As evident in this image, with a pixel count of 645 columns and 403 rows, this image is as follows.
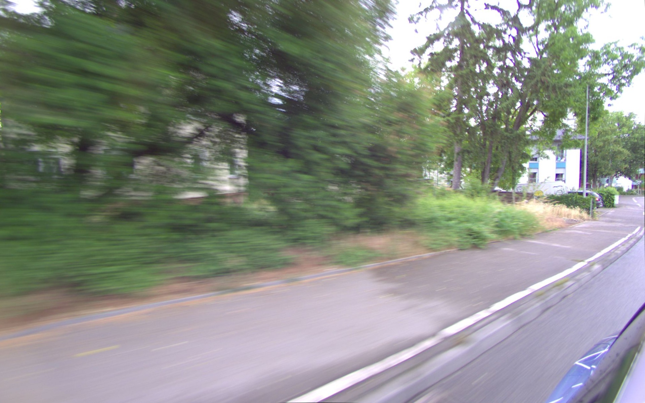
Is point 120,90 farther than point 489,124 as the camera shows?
No

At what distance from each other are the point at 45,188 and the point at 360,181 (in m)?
5.49

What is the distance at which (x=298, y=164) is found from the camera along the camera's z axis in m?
6.40

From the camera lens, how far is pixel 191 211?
4824 mm

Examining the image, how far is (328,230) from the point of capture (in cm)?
617

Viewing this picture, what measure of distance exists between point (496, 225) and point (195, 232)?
8.67 metres

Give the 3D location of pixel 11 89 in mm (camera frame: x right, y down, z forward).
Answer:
(-2659, -899, 2888)

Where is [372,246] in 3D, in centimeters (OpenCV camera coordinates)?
(104, 91, 644)

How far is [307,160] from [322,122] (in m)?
0.66

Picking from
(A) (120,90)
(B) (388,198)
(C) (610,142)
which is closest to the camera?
(A) (120,90)

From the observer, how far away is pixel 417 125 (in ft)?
22.8

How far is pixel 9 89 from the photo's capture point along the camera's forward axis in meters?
2.97

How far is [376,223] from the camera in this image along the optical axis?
8.50 m

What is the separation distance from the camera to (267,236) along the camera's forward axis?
5721mm

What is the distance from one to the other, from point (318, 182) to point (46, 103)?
3.98 meters

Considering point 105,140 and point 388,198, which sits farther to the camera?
point 388,198

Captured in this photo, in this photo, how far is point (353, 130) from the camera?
6601 millimetres

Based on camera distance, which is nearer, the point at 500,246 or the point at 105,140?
the point at 105,140

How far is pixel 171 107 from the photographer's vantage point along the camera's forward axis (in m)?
4.01

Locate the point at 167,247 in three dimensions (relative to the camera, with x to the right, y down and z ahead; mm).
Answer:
(-2084, 665, 4603)

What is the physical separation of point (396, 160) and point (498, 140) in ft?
69.9

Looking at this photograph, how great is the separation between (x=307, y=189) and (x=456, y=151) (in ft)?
75.6

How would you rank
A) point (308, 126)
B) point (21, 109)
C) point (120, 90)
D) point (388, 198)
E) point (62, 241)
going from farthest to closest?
point (388, 198)
point (308, 126)
point (62, 241)
point (120, 90)
point (21, 109)
